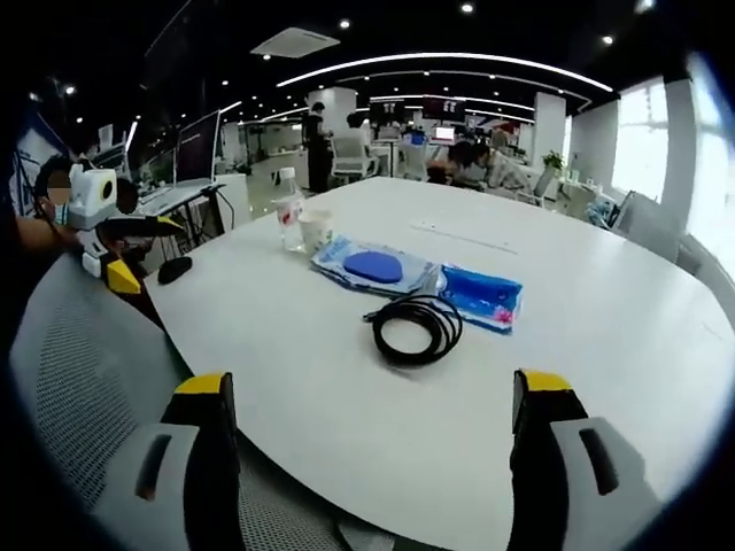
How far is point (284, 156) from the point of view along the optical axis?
4795mm

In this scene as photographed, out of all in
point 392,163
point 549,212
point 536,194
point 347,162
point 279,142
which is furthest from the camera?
point 279,142

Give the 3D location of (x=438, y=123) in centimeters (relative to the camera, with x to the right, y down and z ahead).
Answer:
(97.3, -217.8, 302.2)

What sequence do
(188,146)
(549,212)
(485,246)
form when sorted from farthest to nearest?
(549,212)
(188,146)
(485,246)

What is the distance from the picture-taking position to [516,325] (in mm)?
308

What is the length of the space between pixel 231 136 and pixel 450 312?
669.4 centimetres

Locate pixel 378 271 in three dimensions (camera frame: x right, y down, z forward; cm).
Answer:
(1.1, 0.1, 41.6)

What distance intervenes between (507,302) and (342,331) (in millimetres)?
244

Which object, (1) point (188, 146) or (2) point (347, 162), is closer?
(1) point (188, 146)

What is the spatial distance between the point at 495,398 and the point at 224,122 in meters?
6.992

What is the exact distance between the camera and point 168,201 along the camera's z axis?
20.72 inches

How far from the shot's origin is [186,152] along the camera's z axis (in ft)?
2.085

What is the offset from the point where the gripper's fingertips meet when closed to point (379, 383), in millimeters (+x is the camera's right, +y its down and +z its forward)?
(-3, 68, 116)

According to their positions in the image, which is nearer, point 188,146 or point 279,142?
point 188,146

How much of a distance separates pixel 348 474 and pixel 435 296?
25.0cm

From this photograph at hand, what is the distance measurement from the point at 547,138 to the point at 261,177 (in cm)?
660.1

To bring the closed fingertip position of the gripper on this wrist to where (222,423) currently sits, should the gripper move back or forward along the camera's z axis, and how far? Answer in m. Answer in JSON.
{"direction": "back", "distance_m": 0.065}

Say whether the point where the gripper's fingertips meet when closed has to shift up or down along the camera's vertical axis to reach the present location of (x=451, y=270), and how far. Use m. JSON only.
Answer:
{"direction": "up", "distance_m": 0.056}

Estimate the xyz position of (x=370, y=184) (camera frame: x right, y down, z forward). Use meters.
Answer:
(-0.009, -0.410, 1.102)

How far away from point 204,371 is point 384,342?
0.235m

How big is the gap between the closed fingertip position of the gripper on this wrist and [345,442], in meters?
0.124

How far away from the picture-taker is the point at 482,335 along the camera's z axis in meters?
0.298

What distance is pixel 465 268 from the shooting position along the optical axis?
447mm

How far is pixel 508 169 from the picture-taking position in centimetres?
199.4

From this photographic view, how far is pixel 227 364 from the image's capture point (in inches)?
9.91

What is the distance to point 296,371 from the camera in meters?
0.255

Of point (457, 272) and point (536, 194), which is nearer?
point (457, 272)
